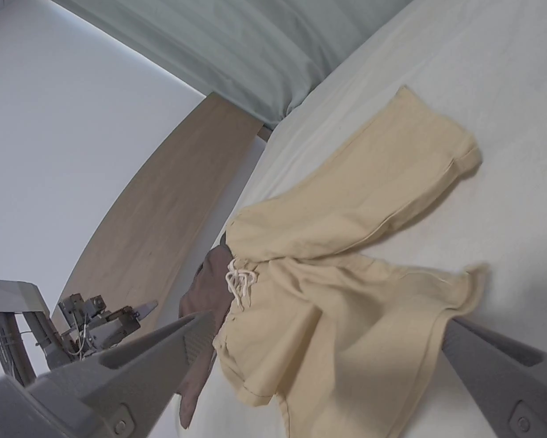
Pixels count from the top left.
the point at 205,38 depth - 1047 millimeters
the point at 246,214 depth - 522 millimeters
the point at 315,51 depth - 948 millimeters
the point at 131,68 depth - 1183 millimeters
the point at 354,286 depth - 199 millimeters
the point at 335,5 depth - 723 millimeters
